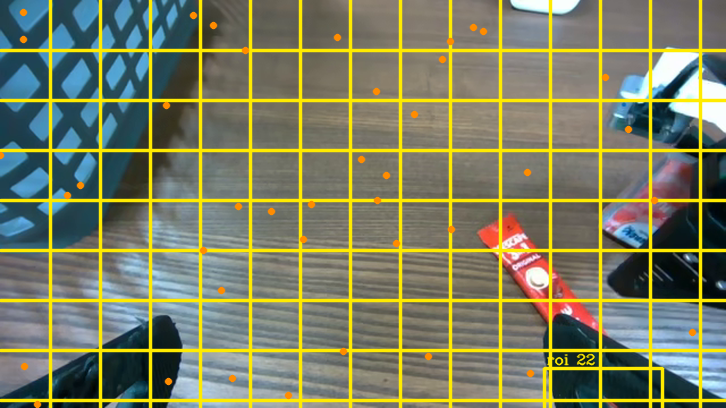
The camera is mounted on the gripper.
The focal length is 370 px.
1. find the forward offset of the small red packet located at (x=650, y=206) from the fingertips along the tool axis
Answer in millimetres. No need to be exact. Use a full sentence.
The remaining forward travel before the fingers are even with the small red packet located at (x=650, y=206) is 170 mm.
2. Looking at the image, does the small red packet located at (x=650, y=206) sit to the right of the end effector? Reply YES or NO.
YES
